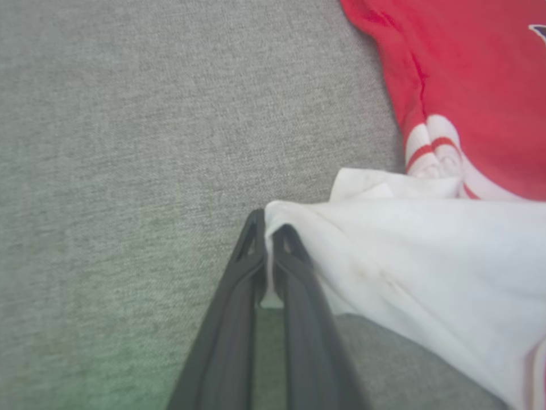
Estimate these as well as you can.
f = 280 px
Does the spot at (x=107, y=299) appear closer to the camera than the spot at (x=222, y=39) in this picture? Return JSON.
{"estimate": true}
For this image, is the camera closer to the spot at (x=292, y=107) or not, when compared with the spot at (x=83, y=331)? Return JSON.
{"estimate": false}
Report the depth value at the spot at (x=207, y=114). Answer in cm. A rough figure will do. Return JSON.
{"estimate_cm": 12}
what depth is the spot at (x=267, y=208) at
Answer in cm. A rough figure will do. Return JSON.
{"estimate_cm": 10}
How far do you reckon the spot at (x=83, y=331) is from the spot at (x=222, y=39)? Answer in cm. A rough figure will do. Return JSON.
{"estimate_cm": 13}
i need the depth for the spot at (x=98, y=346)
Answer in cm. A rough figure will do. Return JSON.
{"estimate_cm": 9}
